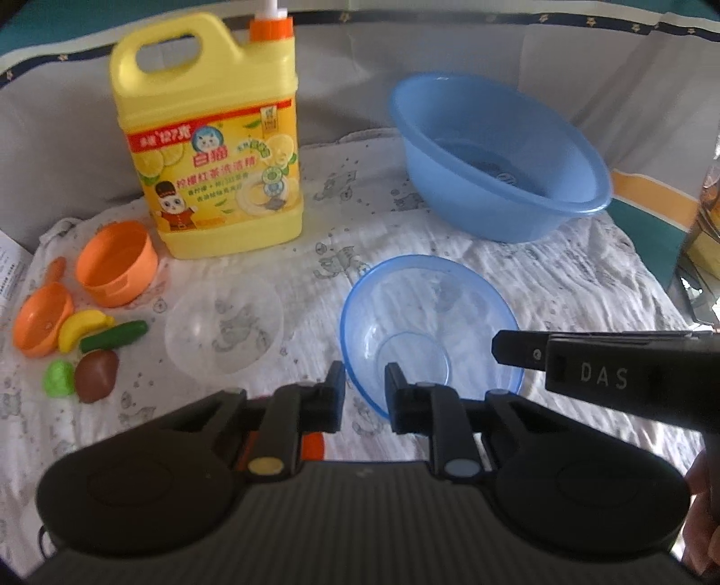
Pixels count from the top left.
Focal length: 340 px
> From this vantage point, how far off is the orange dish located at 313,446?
The camera is 18.1 centimetres from the orange dish located at 313,446.
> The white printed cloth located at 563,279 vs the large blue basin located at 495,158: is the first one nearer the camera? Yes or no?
yes
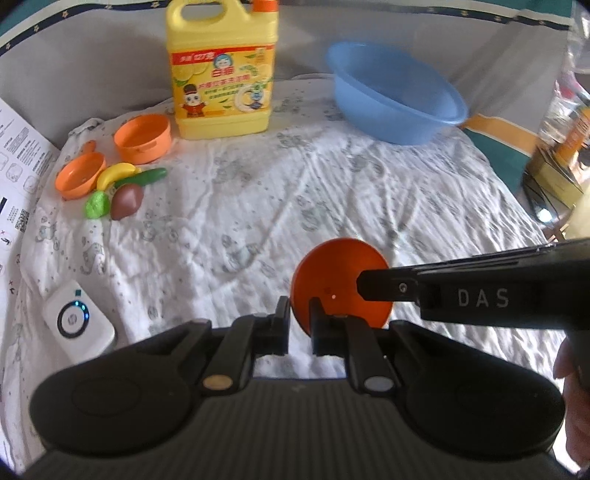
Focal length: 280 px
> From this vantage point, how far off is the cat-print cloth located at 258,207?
The camera is 31.7 centimetres from the cat-print cloth located at 258,207.
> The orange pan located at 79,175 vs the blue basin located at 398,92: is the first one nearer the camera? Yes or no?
yes
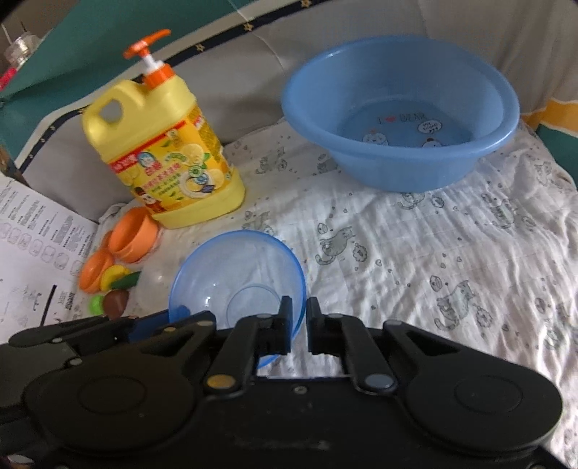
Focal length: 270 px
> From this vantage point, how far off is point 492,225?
The camera is 21.9 centimetres from point 492,225.
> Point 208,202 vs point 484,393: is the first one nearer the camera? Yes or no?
no
